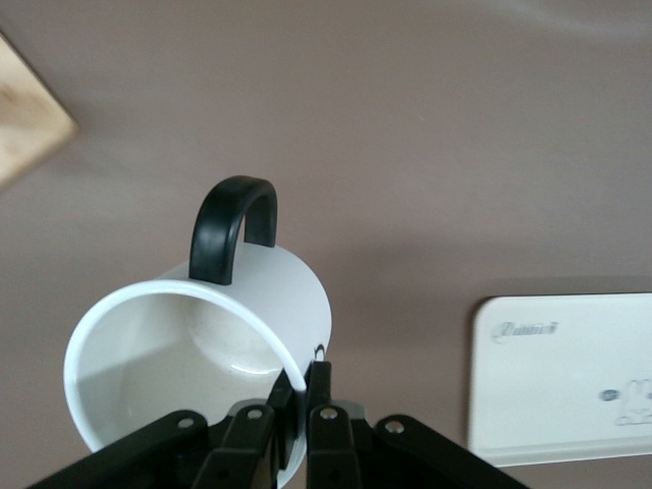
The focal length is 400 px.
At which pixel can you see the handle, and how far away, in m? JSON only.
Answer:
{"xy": [235, 229], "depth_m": 0.140}

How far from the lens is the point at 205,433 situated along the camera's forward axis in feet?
0.359

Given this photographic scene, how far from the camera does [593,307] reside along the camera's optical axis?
510 millimetres

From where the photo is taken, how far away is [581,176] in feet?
1.626

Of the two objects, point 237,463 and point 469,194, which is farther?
point 469,194

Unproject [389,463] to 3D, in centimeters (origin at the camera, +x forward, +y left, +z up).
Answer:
(10.6, -1.6, -5.8)

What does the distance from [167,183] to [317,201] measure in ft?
0.544

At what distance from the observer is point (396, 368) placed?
48.3cm

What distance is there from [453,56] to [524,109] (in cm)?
10.8

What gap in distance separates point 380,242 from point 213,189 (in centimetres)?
33.8

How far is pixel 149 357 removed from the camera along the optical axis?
0.181 metres

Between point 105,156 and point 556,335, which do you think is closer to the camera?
point 105,156

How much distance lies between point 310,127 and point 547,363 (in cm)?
42.1

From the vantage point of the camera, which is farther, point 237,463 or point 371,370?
point 371,370

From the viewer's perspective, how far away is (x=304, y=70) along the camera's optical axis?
439 mm

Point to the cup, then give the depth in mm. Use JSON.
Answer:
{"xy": [205, 347], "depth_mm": 207}

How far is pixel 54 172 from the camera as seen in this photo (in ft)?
1.360

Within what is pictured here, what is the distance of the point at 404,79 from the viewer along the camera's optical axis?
0.455 meters

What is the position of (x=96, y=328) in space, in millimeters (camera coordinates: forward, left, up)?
(141, 84, -29)
